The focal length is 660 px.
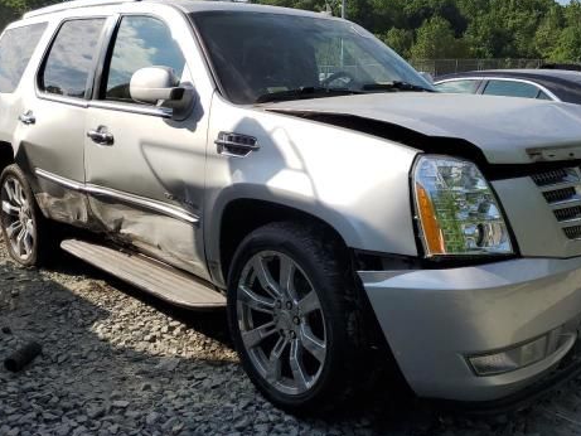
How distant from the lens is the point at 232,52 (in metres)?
3.49

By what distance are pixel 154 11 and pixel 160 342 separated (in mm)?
1913

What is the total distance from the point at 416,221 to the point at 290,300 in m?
0.78

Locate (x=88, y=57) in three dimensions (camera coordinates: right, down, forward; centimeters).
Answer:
(-129, -103, 428)

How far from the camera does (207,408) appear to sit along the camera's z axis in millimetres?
3110

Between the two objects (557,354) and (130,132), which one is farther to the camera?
(130,132)

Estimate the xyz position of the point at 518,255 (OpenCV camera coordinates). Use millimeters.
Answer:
(833, 136, 2386)

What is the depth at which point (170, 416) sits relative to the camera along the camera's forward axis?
306 centimetres

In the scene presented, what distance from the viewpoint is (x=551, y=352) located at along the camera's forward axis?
2.56m

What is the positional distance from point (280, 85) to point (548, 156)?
147cm

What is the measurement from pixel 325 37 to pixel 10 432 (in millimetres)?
2720

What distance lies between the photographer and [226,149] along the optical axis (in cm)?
312

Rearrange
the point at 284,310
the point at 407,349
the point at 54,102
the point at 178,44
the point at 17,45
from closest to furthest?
the point at 407,349 → the point at 284,310 → the point at 178,44 → the point at 54,102 → the point at 17,45

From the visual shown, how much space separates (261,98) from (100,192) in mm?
1347

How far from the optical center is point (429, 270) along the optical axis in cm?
236

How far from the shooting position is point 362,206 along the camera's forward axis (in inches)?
98.2

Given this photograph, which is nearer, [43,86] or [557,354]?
[557,354]

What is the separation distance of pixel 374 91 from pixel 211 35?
944 mm

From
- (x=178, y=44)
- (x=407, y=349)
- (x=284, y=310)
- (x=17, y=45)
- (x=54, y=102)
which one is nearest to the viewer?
(x=407, y=349)

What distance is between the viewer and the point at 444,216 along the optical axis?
93.1 inches

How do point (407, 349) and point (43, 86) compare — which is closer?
point (407, 349)

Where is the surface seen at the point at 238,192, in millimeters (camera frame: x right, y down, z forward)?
(-234, -118, 3005)

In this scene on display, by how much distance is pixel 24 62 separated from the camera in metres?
5.06
